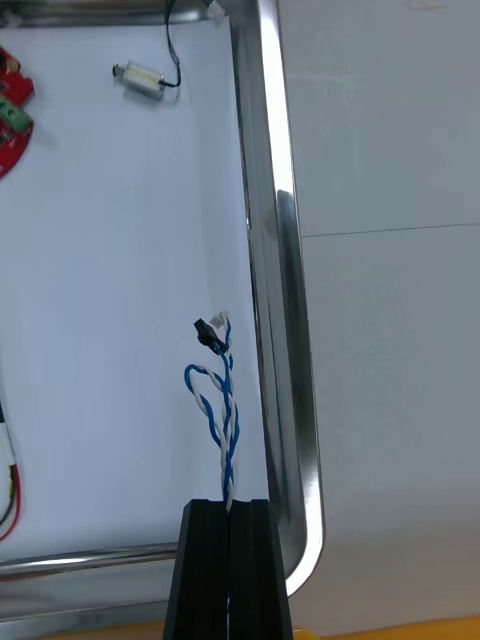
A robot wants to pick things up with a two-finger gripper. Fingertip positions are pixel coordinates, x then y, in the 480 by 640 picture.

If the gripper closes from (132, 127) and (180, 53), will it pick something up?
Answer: Yes

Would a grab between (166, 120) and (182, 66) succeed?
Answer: No

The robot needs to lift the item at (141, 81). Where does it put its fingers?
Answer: [[129, 109], [150, 56]]

